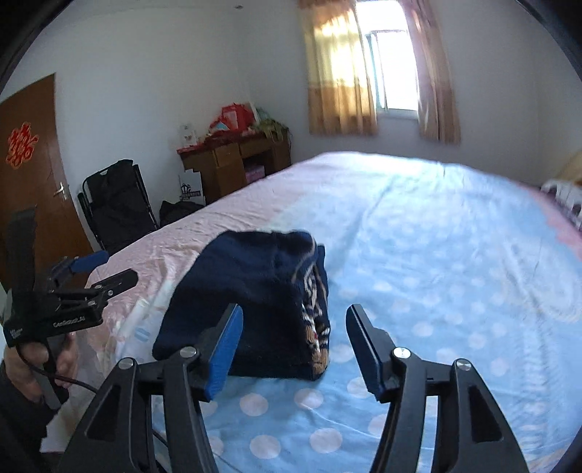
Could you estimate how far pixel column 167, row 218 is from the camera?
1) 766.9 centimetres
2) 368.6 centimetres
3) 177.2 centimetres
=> 3
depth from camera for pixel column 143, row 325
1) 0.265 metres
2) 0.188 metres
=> 1
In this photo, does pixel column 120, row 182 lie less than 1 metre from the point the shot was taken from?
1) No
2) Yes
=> 1
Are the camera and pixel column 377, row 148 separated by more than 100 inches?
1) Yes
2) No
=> 2
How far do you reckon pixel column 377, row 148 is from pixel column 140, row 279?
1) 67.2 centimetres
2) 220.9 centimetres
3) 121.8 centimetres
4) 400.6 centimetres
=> 2
